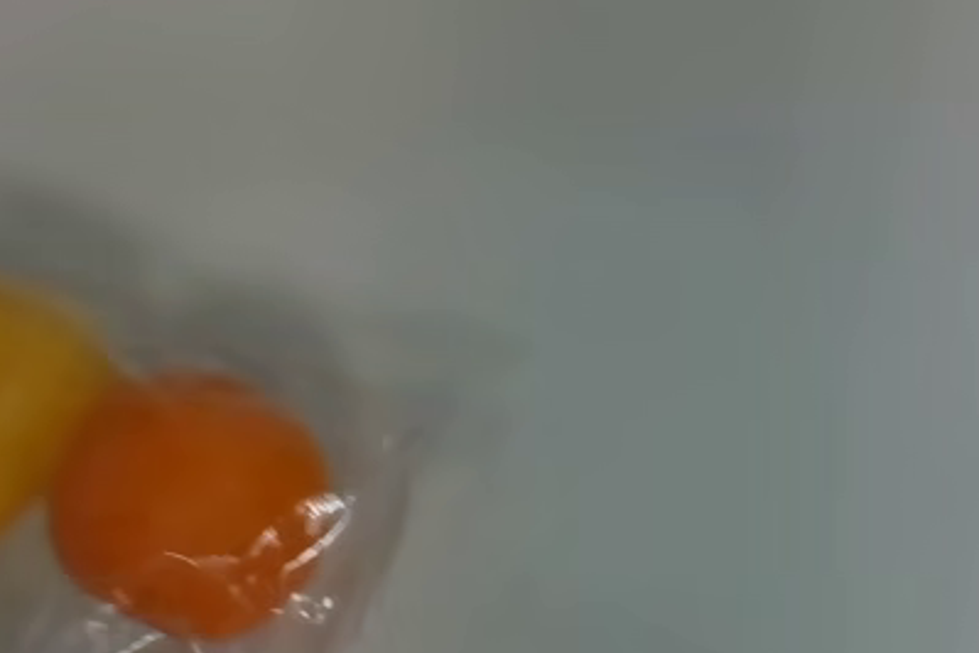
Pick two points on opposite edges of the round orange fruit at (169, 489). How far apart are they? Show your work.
Physical size ≈ 7.6 cm
Endpoints: (75, 442), (314, 562)
Size in the image = √((314 - 75)² + (562 - 442)²) = 267 px
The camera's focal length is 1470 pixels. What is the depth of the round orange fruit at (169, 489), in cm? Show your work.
Distance = focal length × physical size / size in the image = 1470 × 7.6 / 267 = 41.8 cm
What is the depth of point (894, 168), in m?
0.478
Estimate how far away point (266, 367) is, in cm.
47.7
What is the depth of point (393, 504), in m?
0.462
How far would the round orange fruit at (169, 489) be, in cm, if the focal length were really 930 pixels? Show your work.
Distance = focal length × physical size / size in the image = 930 × 7.6 / 267 = 26.5 cm
